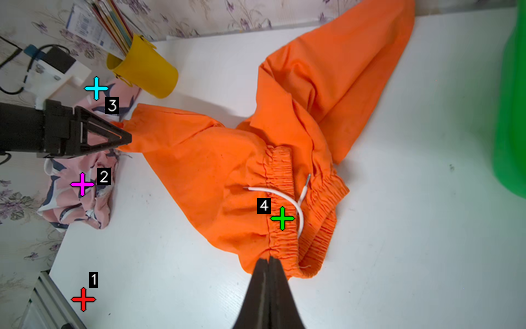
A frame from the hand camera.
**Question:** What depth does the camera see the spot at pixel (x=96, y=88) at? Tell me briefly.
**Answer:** 22.7 inches.

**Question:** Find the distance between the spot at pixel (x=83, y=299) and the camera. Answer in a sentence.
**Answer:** I'd estimate 17.0 inches.

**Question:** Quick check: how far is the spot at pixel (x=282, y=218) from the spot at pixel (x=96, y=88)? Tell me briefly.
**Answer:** roughly 27.7 inches

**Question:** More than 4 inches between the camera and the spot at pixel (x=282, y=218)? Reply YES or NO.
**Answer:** YES

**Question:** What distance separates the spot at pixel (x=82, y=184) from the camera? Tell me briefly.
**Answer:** 18.1 inches from the camera.

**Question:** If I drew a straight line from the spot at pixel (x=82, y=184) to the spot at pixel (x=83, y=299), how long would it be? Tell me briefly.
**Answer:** roughly 9.9 inches

